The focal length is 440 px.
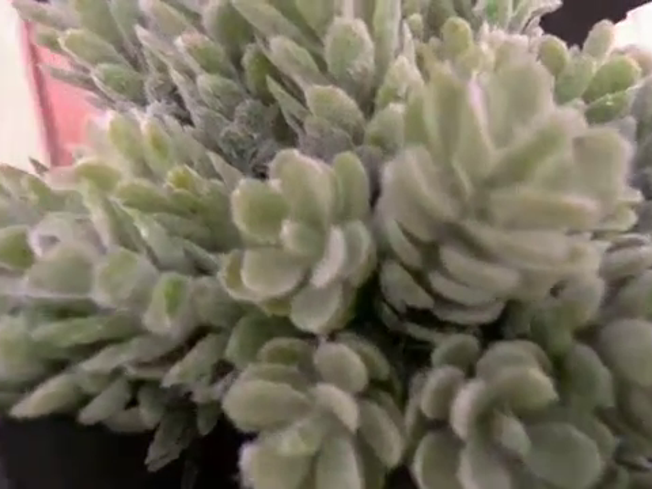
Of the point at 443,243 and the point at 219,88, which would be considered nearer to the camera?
the point at 443,243

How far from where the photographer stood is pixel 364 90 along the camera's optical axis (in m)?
0.076

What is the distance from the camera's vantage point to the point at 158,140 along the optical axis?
0.074 meters

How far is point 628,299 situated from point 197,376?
0.199ft

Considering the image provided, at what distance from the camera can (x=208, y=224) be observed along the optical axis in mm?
71

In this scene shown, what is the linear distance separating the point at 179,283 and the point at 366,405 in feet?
0.104

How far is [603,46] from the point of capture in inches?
3.21

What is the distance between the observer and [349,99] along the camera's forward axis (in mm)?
74

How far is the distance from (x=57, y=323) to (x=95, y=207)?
0.059 ft

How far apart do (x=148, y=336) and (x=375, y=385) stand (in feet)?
0.109

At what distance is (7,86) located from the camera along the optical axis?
320 millimetres

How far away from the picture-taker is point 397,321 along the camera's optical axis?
6.3 cm

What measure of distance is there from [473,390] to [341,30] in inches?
2.37

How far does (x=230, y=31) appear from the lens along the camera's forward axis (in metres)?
0.081

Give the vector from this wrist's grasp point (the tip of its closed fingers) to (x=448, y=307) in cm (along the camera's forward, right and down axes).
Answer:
(-4.7, -0.1, -1.1)

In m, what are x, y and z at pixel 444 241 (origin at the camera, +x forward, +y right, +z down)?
(0.060, 0.016, 0.000)

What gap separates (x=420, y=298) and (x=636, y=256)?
32mm

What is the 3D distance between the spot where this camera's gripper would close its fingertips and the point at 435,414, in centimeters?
5.2

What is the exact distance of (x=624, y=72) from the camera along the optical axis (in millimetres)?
79

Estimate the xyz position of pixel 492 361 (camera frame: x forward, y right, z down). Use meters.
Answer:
(0.058, 0.023, 0.016)

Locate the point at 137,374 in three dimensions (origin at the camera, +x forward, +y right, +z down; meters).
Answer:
(0.063, -0.026, 0.018)

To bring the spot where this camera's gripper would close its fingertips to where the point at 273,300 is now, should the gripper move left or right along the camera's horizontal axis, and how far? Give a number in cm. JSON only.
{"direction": "left", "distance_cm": 2.5}
